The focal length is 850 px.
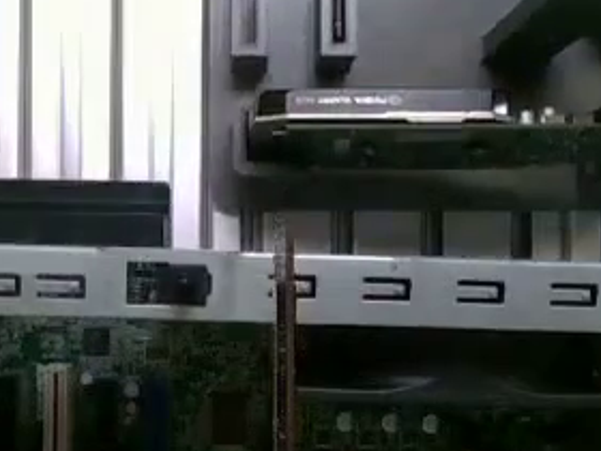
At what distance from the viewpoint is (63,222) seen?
8.36 inches

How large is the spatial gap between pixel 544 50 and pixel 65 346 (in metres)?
0.230

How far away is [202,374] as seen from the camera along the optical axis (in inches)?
13.80

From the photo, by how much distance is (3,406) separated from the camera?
0.337 meters

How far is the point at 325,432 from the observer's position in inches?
13.87

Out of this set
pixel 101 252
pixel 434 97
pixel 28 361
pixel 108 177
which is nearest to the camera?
pixel 101 252

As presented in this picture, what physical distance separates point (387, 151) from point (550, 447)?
14.7 cm

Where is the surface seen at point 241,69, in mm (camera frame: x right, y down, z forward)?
(-26, -65, 367)

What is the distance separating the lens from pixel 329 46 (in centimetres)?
35.1

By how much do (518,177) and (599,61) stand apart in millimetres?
61

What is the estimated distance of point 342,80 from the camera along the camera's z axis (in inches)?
14.62

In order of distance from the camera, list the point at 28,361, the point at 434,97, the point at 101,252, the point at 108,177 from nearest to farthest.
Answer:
the point at 101,252 < the point at 434,97 < the point at 28,361 < the point at 108,177

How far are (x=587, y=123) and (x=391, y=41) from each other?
10.4 cm

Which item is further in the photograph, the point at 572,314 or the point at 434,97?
the point at 434,97

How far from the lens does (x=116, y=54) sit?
0.370 metres

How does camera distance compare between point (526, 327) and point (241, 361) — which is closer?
point (526, 327)

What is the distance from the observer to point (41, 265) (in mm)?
192

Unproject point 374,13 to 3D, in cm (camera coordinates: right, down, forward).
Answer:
(3.0, -8.9, 37.5)

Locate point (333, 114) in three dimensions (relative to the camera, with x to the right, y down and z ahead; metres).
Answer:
(0.011, -0.037, 0.297)

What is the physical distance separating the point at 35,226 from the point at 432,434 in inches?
8.23

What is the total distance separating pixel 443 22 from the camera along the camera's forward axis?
378 millimetres

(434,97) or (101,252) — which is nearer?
(101,252)

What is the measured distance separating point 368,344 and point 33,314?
86mm
